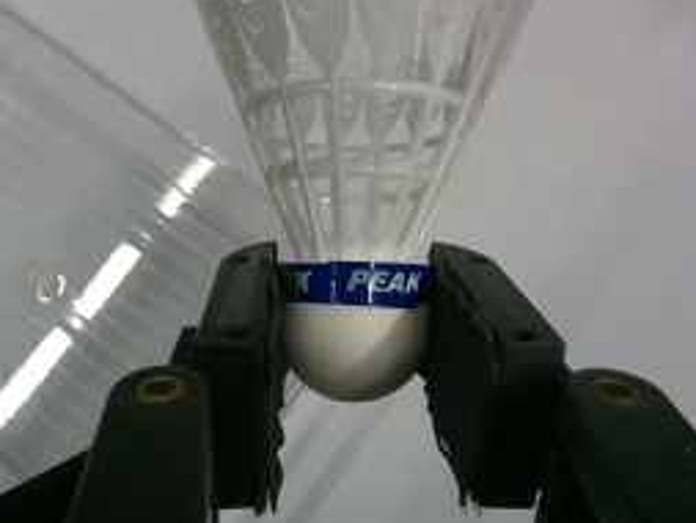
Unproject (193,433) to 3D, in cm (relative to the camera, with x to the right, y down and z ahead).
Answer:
(-1.7, 1.9, 6.3)

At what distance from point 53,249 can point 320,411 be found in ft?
0.488

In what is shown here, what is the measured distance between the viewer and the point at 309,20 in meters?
0.081

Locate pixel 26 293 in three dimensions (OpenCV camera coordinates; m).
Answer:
(-0.152, 0.015, 0.268)

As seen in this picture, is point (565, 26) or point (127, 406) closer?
point (127, 406)

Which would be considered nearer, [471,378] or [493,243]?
[471,378]

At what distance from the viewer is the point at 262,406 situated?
78 mm

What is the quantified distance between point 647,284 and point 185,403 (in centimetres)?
29.4

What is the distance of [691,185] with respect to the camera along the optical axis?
1.073 ft

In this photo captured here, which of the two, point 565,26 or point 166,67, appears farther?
point 565,26

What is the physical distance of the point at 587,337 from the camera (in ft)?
0.981

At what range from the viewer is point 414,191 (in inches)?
3.65

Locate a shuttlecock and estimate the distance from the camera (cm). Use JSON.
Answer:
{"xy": [356, 152], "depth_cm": 8.8}

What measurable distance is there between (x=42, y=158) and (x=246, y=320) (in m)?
0.254

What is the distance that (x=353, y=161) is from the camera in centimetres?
8.8

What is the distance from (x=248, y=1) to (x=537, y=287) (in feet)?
0.817

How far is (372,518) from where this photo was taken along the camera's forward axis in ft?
0.869

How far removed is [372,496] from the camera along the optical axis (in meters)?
0.267
